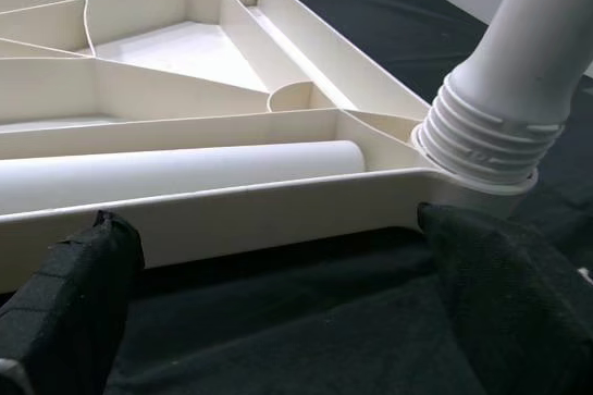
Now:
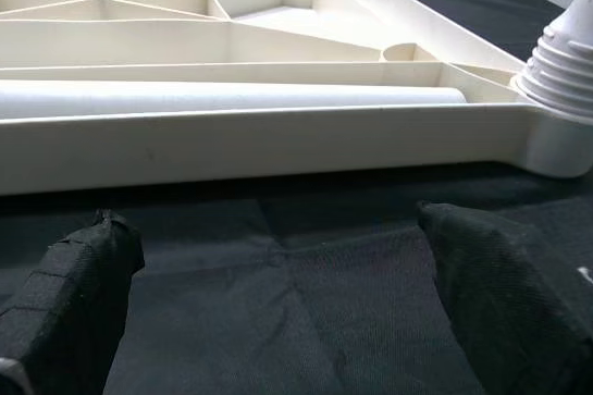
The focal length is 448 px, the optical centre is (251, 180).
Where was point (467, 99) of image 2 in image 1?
[364, 156]
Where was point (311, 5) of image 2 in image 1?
[215, 21]
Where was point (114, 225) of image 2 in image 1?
on the gripper
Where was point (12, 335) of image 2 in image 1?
on the gripper
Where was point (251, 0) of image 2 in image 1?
[144, 18]
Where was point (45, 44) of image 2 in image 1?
out of view
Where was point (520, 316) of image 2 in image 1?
on the gripper
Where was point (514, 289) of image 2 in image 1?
on the gripper
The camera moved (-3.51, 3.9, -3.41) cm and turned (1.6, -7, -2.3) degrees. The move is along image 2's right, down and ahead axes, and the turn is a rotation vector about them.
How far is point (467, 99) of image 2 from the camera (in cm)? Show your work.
Same point in image 1: (364, 156)
Lens distortion: small
Corrected for the turn = (364, 156) rotated by (-1.6, 7, 2.3) degrees = (425, 174)
Parallax in y = 174 - 99 = 75 px
Pixels from centre = 174 - 180 = -6 px
Depth = (focal length · move down - pixels from centre · move ahead) / parallax = (448 · 3.9 - (-6) · (-3.41)) / 75 = (1747.2 - 20.46) / 75 = 1726.74 / 75 = 23.0 cm
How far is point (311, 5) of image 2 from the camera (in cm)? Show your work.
Same point in image 1: (215, 21)
Lens distortion: small
Corrected for the turn = (215, 21) rotated by (-1.6, 7, 2.3) degrees = (276, 35)
Parallax in x = 276 - 311 = -35 px
Pixels from centre = 276 - 251 = 25 px
Depth = (focal length · move right - pixels from centre · move ahead) / parallax = (448 · (-3.51) - 25 · (-3.41)) / (-35) = (-1572.48 - (-85.25)) / (-35) = -1487.23 / (-35) = 42.5 cm
